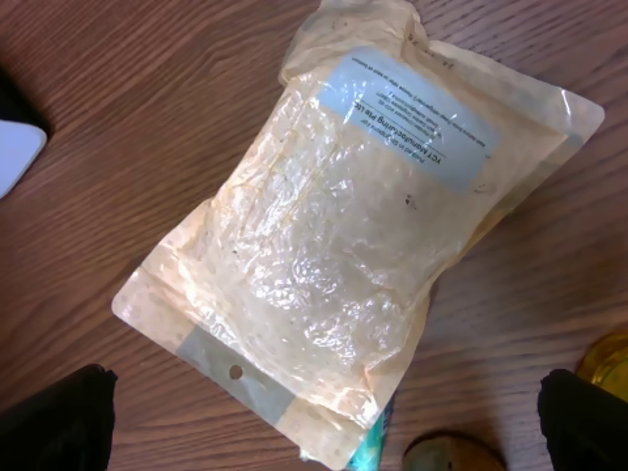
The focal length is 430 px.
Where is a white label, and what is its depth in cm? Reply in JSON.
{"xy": [383, 97], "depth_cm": 18.2}
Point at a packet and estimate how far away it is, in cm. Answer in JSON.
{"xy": [415, 136], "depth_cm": 18.7}
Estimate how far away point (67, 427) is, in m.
0.077
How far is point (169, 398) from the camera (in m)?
0.314
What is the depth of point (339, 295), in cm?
20.7
